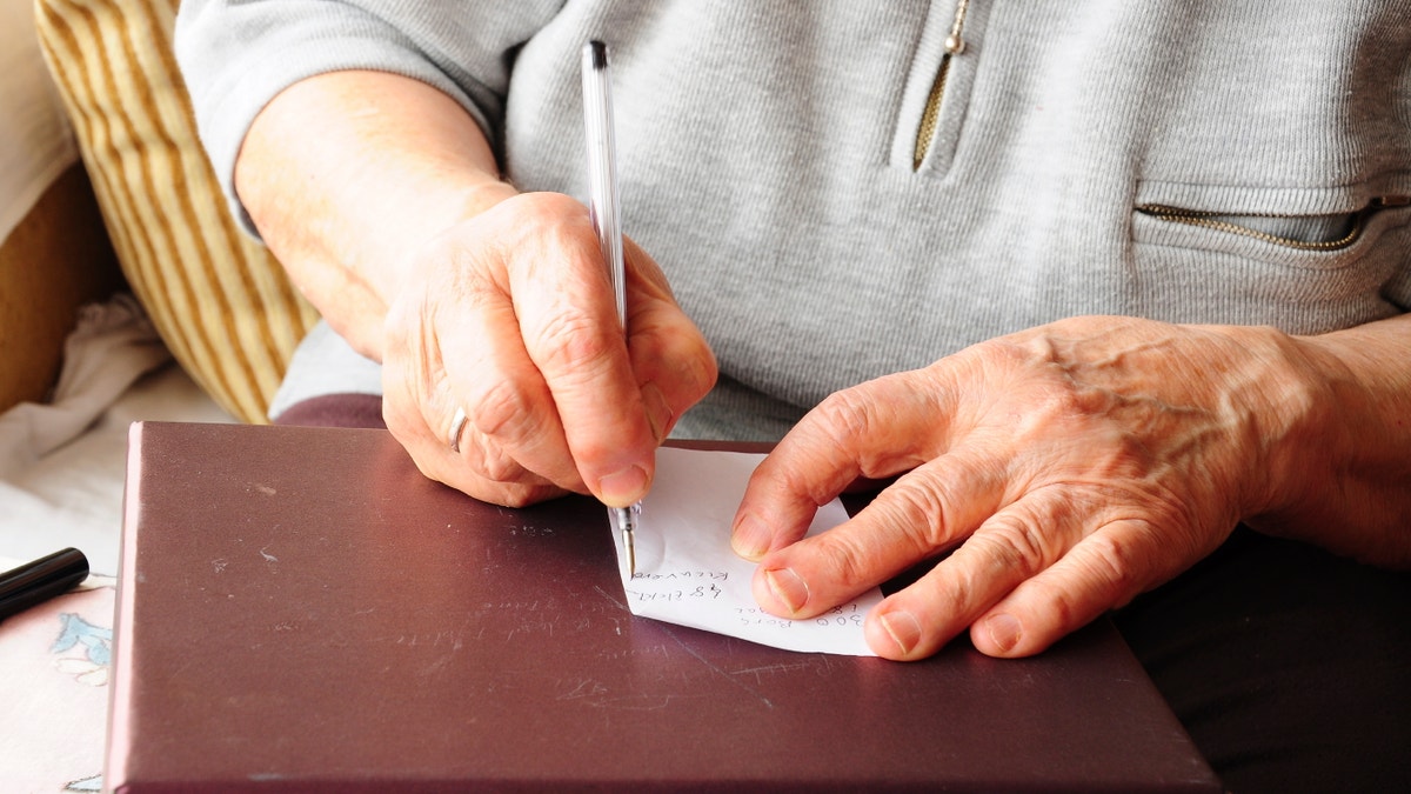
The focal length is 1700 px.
1. The ballpoint pen at pixel x=604, y=211 or point x=1011, y=306: which one is farther away from the camera?
Point x=1011, y=306
2. Guess how far the white paper note at pixel x=713, y=567 is from the lens. In mm, please.
467 millimetres
3. how far between the ballpoint pen at pixel x=604, y=211 and point x=1011, y=306
In mm, please.
197 millimetres
4. is point x=1138, y=111 further away than 1100 millimetres from cam
Yes or no?
No
5. Please determine how far apart point x=1379, y=508 and the white paper note at pixel x=713, y=567 are. In mm, please.
255 millimetres
6. how far away is point x=1138, y=111 from point x=847, y=242
In mm, please.
110 millimetres
7. Give the depth of point x=1379, y=508 relative to the camera. In mm, please.
581 millimetres
